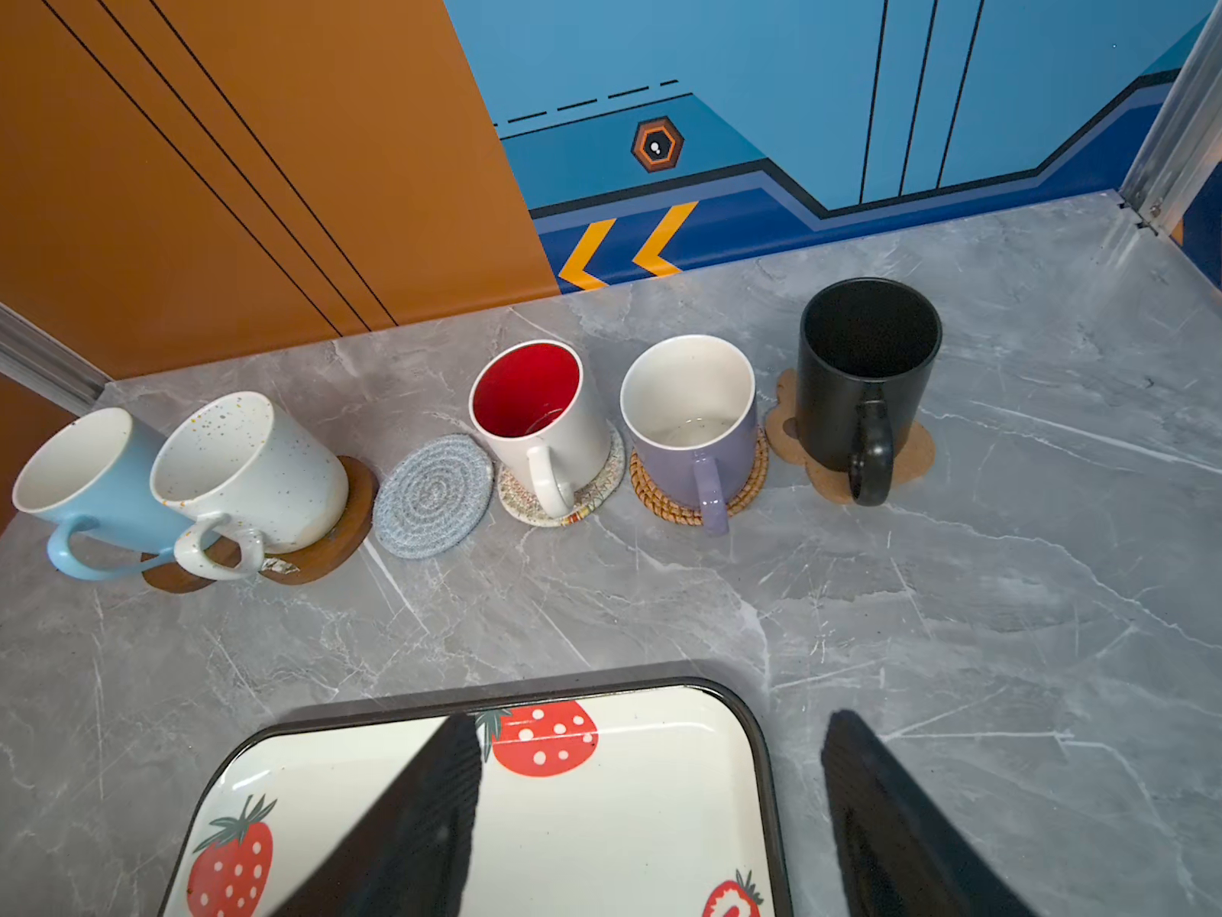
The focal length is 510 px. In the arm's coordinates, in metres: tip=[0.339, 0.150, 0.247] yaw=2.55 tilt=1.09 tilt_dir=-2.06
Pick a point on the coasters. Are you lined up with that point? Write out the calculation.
Coasters: pixel (342, 540)
Spot straight below the gripper: (743, 798)
Gap right in the image ~ -0.305 m
Gap up in the image ~ 0.170 m
Image right, in the arm's axes = (cos(yaw), sin(yaw)) = (cos(2.55), sin(2.55)) = (-0.830, 0.558)
Image up, in the arm's axes = (-sin(yaw), cos(yaw)) = (-0.558, -0.830)
Move = gap right * image right + gap up * image up = -0.305 * (-0.830, 0.558) + 0.170 * (-0.558, -0.830) = (0.158, -0.311) m
Goal = tip + move = (0.339, 0.150) + (0.158, -0.311) = (0.497, -0.161) m
Length of the move = sqrt(0.158**2 + (-0.311)**2) = 0.349 m
Lined up (within 0.02 m)? 0.349 >= 0.02, so no
